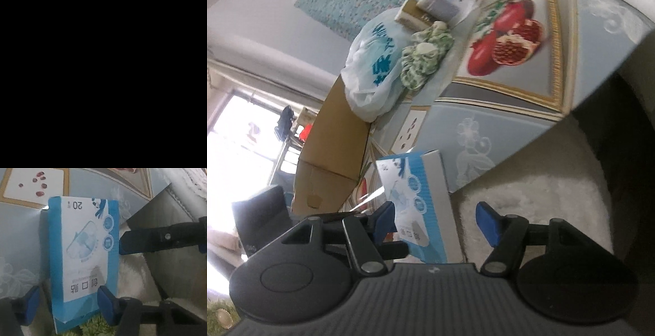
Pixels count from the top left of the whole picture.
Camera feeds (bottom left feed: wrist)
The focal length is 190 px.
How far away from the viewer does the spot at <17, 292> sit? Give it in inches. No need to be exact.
around 5 inches
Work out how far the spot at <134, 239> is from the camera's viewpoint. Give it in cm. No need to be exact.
around 17 centimeters
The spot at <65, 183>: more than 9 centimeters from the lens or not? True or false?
true
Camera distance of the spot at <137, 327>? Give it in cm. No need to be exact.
around 8 centimeters
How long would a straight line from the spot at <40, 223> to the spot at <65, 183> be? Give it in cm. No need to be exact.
around 6 centimeters
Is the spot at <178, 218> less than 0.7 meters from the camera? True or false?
true
